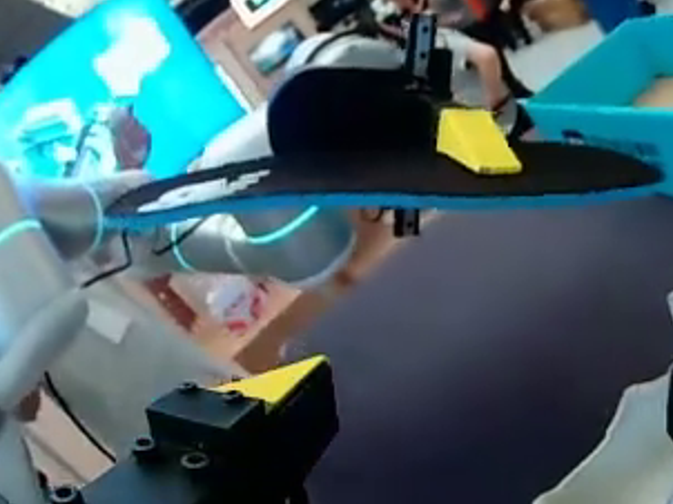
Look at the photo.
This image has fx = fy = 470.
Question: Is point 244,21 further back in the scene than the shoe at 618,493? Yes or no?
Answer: Yes

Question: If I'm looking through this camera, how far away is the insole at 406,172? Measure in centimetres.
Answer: Approximately 18.2 cm

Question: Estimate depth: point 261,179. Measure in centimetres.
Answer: Approximately 20.3 cm

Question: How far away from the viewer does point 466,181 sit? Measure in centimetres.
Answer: Approximately 17.2 cm

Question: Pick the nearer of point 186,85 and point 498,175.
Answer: Point 498,175

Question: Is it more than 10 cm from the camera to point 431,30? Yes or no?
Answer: Yes

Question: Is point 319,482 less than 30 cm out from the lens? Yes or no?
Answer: No

